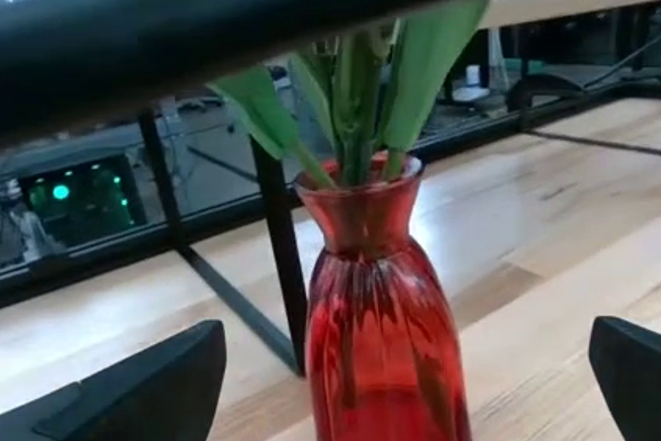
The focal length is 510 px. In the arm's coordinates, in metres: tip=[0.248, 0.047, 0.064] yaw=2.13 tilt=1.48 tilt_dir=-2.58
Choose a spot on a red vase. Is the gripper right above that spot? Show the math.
Red vase: pixel (385, 371)
Where the gripper would land: below the image
Gap right in the image ≈ -0.007 m
Gap up in the image ≈ 0.029 m
Image right, in the arm's axes = (cos(yaw), sin(yaw)) = (cos(2.13), sin(2.13)) = (-0.531, 0.848)
Image up, in the arm's axes = (-sin(yaw), cos(yaw)) = (-0.848, -0.531)
Move = gap right · image right + gap up · image up = -0.007 · (-0.531, 0.848) + 0.029 · (-0.848, -0.531) = (-0.021, -0.021) m
New position = tip + move = (0.248, 0.047) + (-0.021, -0.021) = (0.227, 0.026) m
Length of the move = √((-0.021)² + (-0.021)²) = 0.030 m
Lined up (within 0.02 m)? 0.030 ≥ 0.02, so no
